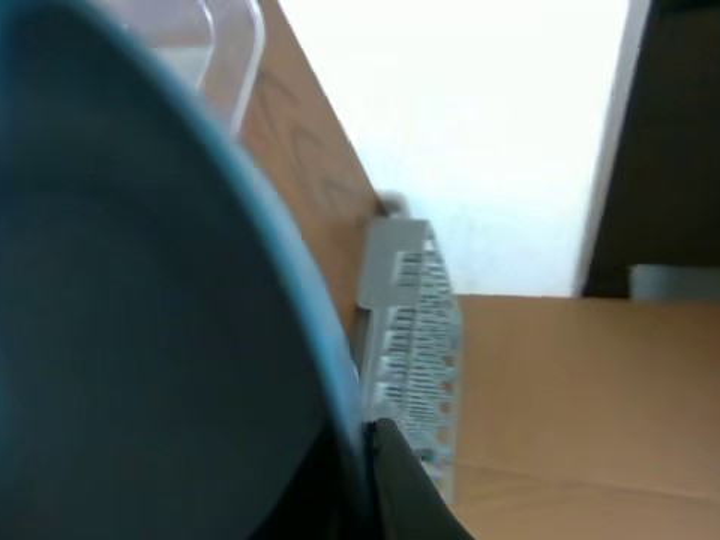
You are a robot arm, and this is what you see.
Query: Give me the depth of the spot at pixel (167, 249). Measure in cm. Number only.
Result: 11.4
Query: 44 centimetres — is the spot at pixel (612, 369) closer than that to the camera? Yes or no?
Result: no
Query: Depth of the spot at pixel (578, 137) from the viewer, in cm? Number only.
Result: 67.2
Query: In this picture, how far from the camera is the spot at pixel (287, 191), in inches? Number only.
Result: 22.0
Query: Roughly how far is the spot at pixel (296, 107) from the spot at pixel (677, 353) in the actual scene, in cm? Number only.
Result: 100.3
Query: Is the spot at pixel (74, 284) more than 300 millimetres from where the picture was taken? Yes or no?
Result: no
